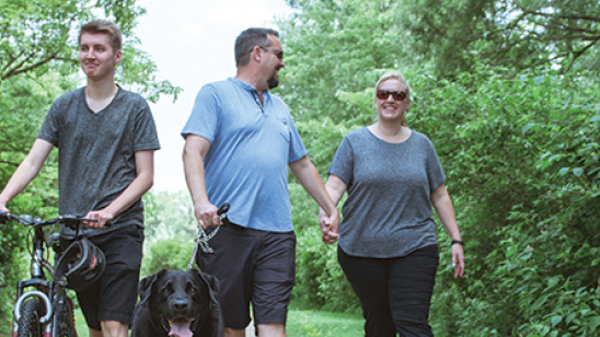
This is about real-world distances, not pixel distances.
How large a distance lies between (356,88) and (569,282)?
24575 millimetres

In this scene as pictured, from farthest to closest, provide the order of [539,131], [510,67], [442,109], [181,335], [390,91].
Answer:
[510,67]
[442,109]
[539,131]
[390,91]
[181,335]

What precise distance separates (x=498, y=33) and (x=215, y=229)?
9617mm

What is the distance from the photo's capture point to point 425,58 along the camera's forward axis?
43.7 ft

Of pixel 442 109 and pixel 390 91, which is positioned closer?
pixel 390 91

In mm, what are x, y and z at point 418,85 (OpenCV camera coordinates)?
(1352, -940, 7813)

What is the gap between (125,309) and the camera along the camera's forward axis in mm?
3939

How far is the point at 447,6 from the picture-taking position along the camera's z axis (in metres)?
12.4

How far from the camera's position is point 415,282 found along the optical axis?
4.29 metres

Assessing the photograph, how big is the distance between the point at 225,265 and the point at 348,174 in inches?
46.2

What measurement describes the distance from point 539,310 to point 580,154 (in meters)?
1.18

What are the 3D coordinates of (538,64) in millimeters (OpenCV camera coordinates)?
(3893, -1709, 11213)

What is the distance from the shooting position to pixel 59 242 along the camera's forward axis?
407cm

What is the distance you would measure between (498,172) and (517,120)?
0.65 meters

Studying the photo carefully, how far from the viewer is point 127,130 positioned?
4080 mm

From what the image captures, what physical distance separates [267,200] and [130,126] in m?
0.93

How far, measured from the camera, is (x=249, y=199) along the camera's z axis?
156 inches

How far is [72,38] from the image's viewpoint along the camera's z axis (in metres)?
11.6

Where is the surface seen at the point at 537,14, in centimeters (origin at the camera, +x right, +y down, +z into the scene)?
(397, -258, 1151)

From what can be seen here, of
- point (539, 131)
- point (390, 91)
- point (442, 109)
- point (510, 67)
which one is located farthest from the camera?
point (510, 67)

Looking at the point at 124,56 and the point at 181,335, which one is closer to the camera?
the point at 181,335

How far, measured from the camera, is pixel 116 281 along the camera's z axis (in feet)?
12.9

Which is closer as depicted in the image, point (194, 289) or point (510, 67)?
point (194, 289)
